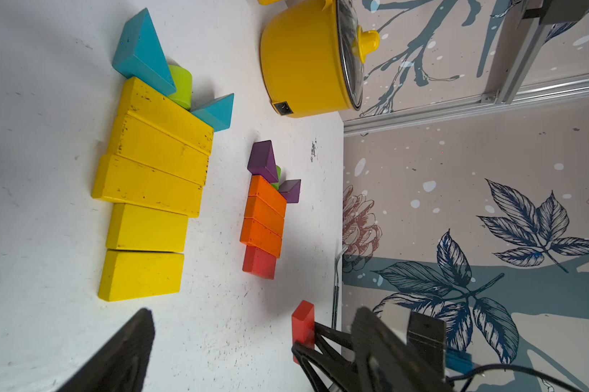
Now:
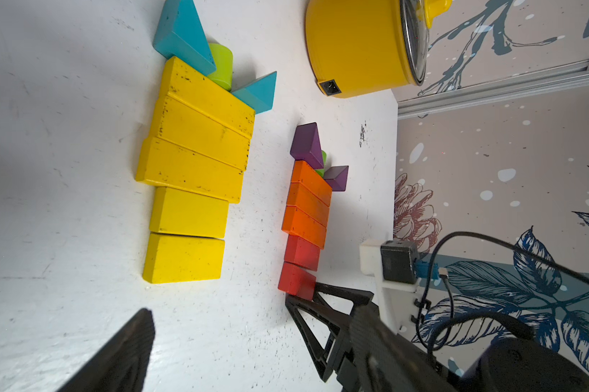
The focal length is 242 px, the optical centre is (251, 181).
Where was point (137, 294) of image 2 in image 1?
[92, 314]
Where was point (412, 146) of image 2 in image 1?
[356, 161]
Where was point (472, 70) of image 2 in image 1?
[400, 97]
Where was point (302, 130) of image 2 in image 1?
[258, 146]
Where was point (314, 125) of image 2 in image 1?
[269, 142]
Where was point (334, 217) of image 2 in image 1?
[289, 227]
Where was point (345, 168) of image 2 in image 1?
[298, 181]
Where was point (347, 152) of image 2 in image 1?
[300, 166]
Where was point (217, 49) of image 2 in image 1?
[177, 72]
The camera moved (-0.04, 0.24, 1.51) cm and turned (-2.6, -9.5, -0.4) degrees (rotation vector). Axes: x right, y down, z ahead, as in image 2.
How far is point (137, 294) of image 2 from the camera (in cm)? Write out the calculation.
In image 1: (92, 314)
Lens distortion: small, but non-square pixels can throw off triangulation
Depth ~ 16.8 cm
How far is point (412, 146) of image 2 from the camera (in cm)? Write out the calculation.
In image 1: (356, 161)
Lens distortion: small
Without the rotation = (356, 161) rotated by (2.6, 9.5, 0.4) degrees = (409, 148)
Parallax in x = 409 - 412 = -3 px, too small to triangulate
Depth ~ 76.7 cm
